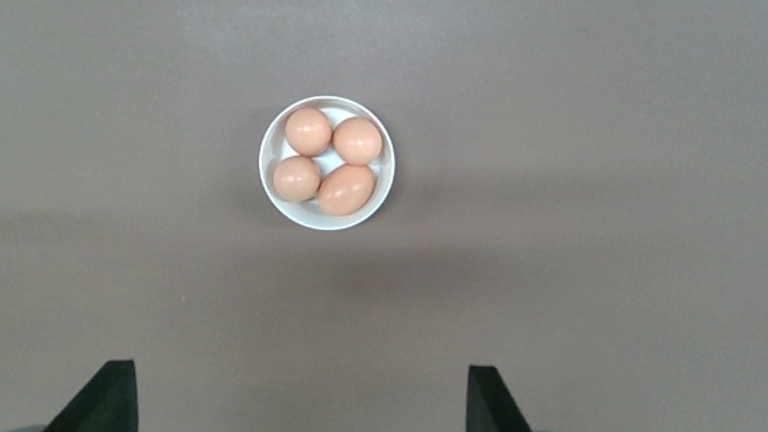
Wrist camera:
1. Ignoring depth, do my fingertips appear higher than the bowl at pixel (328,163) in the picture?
No.
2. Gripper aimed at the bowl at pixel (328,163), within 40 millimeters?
Yes.
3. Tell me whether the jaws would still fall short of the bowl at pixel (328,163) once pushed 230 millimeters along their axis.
Yes.
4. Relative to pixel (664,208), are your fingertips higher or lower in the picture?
Lower.
